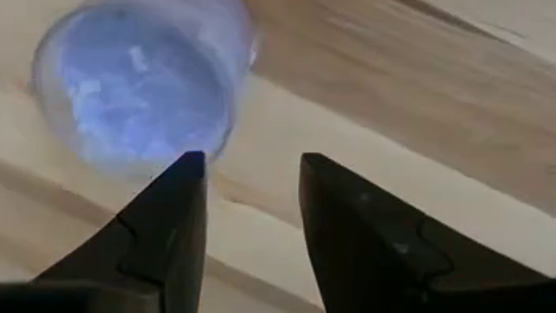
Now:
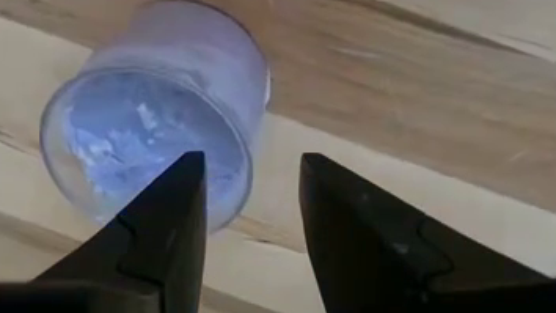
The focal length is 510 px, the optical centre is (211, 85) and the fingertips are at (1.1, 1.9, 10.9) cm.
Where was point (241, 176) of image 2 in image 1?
[220, 124]
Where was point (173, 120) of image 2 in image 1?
[162, 65]
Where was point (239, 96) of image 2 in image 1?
[227, 49]
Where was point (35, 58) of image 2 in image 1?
out of view
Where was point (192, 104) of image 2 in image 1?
[182, 52]
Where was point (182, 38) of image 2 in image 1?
out of view
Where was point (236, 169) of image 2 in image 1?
[216, 116]
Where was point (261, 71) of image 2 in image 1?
[250, 31]
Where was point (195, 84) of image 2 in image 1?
[187, 32]
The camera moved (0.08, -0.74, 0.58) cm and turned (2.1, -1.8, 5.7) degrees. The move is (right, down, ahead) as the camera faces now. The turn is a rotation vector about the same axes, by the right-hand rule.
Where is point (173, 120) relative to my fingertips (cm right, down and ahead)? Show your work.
Same point in image 1: (162, 65)
Lens distortion: small
Without the rotation = (162, 65) rotated by (-2.1, 1.8, -5.7) degrees = (177, 88)
Disparity in y = 88 - 120 = -32 px
Pixels from centre = 88 - 85 = 3 px
Depth = (focal length * move down - pixels from centre * move ahead) / disparity = (510 * (-0.74) - 3 * 0.58) / (-32) = (-377.4 - 1.74) / (-32) = -379.14 / (-32) = 11.8 cm
Right of the camera = (x - centre x) * depth / focal length = (173 - 211) * 11.8 / 510 = -0.9 cm
Down from the camera = (y - centre y) * depth / focal length = (120 - 85) * 11.8 / 510 = 0.8 cm
From the fingertips = (right, down, depth) - fingertips = (-0.9, 0.8, 11.8) - (1.1, 1.9, 10.9) = (-2.0, -1.1, 0.9) cm
Between the fingers? maybe
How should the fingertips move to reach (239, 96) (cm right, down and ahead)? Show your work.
Same point in image 1: (227, 49)
Lens distortion: small
Without the rotation = (227, 49) rotated by (-2.1, 1.8, -5.7) degrees = (240, 65)
Disparity in y = 65 - 96 = -31 px
Pixels from centre = 65 - 85 = -20 px
Depth = (focal length * move down - pixels from centre * move ahead) / disparity = (510 * (-0.74) - (-20) * 0.58) / (-31) = (-377.4 - (-11.6)) / (-31) = -365.8 / (-31) = 11.8 cm
Right of the camera = (x - centre x) * depth / focal length = (239 - 211) * 11.8 / 510 = 0.6 cm
Down from the camera = (y - centre y) * depth / focal length = (96 - 85) * 11.8 / 510 = 0.3 cm
From the fingertips = (right, down, depth) - fingertips = (0.6, 0.3, 11.8) - (1.1, 1.9, 10.9) = (-0.5, -1.6, 0.9) cm
Between the fingers? maybe
